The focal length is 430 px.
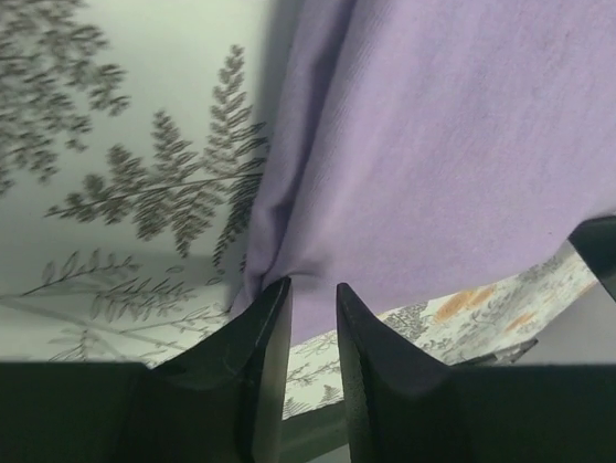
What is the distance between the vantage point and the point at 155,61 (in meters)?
0.084

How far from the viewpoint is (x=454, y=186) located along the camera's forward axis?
0.139 metres

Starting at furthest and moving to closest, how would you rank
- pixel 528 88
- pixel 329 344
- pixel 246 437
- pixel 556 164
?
pixel 329 344 > pixel 556 164 > pixel 528 88 > pixel 246 437

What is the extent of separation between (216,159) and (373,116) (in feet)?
0.130

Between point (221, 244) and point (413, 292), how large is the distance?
0.288 ft

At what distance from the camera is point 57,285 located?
0.109m

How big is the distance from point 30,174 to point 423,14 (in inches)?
3.35

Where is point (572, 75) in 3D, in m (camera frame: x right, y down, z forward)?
(0.077, -0.045, 0.124)

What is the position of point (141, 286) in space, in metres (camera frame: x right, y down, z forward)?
(-0.048, 0.016, 0.125)

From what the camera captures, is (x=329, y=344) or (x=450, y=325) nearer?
(x=329, y=344)

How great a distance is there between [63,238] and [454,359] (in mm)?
447

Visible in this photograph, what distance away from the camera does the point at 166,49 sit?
3.29 inches

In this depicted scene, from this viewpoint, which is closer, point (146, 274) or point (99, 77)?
point (99, 77)

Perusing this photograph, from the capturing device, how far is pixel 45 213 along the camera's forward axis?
0.094m

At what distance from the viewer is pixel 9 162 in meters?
0.082

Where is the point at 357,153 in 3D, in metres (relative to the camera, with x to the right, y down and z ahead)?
(0.012, -0.020, 0.108)

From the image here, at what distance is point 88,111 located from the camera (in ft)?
0.275

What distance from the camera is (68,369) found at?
3.3cm

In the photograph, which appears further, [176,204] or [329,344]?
[329,344]

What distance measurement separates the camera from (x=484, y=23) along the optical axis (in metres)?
0.097

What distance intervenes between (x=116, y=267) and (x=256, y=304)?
0.126 feet

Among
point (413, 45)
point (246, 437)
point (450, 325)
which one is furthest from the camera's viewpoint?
point (450, 325)

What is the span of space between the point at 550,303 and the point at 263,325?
1.881 ft
